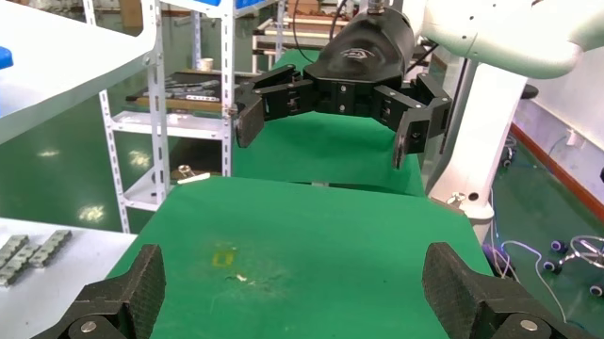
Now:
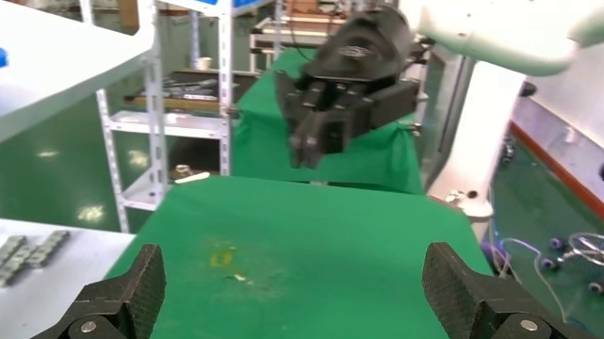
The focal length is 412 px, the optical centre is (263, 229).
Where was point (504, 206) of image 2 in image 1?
[505, 208]
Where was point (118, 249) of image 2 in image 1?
[119, 249]
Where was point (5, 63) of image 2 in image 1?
[10, 63]
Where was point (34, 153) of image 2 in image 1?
[36, 153]
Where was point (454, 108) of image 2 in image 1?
[456, 110]
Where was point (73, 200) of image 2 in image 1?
[74, 200]
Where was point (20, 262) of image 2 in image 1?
[22, 261]
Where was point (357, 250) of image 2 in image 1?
[358, 251]
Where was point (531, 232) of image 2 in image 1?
[532, 234]
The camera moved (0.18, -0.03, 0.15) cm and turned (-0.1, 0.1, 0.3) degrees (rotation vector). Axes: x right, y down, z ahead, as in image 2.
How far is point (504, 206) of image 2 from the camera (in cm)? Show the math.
In image 1: (505, 208)
Lens distortion: small
With the camera's turn undone = (505, 208) rotated by (0.1, -0.1, -0.3) degrees = (504, 206)
Shift in x = 504 - 504 = 0 px, too small to triangulate
Depth by eye ≈ 265.7 cm
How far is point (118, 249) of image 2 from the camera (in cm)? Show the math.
In image 1: (119, 249)
Lens distortion: small
With the camera's turn undone = (119, 249) rotated by (0.1, -0.1, -0.3) degrees = (118, 249)
Shift in x = 118 - 118 = 0 px, too small to triangulate
Depth by eye ≈ 83.4 cm
